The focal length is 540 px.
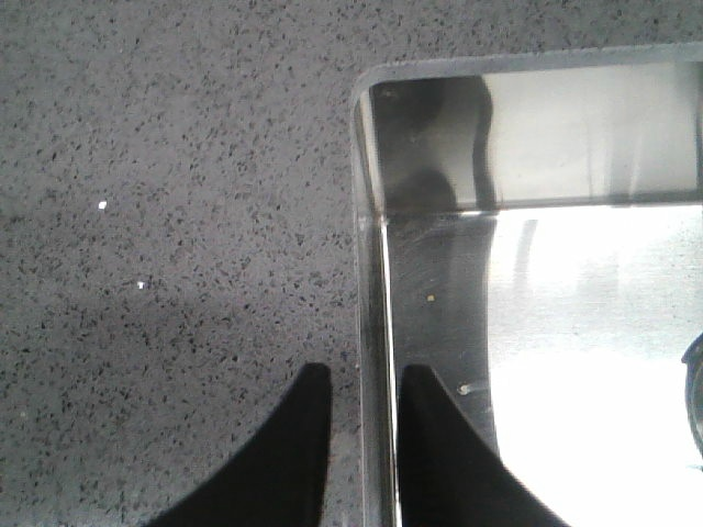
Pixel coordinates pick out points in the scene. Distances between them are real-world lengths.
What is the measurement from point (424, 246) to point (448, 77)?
18.9cm

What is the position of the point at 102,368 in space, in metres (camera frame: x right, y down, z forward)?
(-0.099, 0.054, 0.228)

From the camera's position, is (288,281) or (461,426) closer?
(461,426)

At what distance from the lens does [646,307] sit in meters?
0.419

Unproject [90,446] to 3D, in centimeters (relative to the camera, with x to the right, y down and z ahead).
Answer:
(-10.0, 8.4, 22.1)

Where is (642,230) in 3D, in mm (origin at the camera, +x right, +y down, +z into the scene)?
(243, -7, 435)

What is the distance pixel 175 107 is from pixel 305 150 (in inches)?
2.65

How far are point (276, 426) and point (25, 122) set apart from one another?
0.238 m

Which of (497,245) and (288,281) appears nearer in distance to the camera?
(288,281)

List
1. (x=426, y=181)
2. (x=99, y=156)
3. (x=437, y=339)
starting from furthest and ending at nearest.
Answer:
(x=437, y=339) → (x=426, y=181) → (x=99, y=156)

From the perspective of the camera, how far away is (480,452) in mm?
81

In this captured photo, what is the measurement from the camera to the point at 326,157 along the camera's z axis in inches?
9.66

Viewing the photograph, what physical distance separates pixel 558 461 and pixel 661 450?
0.255 ft

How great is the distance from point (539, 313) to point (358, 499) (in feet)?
0.877

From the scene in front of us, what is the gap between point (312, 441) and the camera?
0.275ft

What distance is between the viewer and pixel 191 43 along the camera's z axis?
266 millimetres

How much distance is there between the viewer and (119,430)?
221 millimetres

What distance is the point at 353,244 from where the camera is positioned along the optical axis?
9.23 inches

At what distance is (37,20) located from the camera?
276 mm

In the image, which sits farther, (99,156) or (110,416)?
(99,156)

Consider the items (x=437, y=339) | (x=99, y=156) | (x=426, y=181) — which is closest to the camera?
(x=99, y=156)

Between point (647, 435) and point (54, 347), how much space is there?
0.398 meters

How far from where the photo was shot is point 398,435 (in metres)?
0.108
